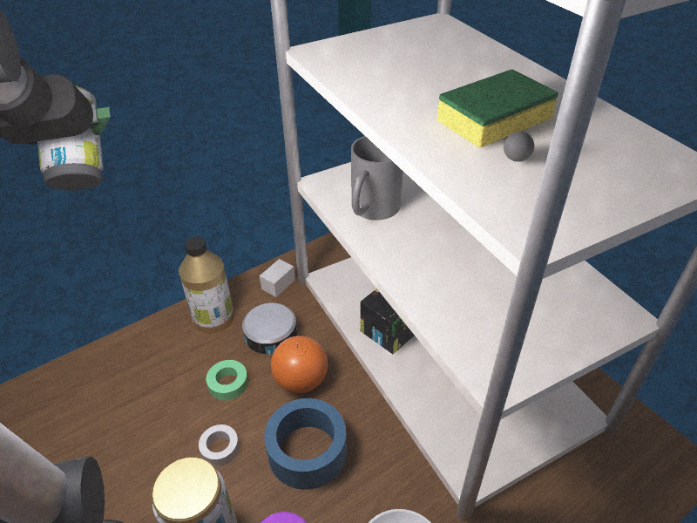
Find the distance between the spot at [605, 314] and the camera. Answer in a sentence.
The spot at [605, 314] sits about 68.5 cm away.
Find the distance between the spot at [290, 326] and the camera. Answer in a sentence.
The spot at [290, 326] sits about 91.8 cm away.
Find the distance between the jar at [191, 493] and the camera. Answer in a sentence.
The jar at [191, 493] sits about 62.9 cm away.
